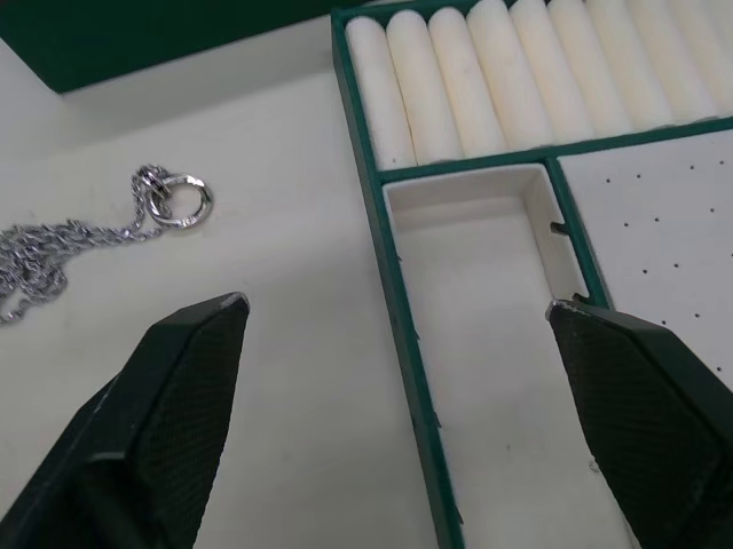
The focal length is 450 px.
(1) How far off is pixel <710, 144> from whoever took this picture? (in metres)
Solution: about 0.131m
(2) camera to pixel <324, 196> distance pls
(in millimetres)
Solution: about 149mm
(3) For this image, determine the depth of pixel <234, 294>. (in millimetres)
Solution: about 98mm
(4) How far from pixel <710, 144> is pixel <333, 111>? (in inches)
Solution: about 4.7in
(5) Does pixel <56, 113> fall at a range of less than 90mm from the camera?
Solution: no
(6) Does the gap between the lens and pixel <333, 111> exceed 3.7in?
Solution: yes
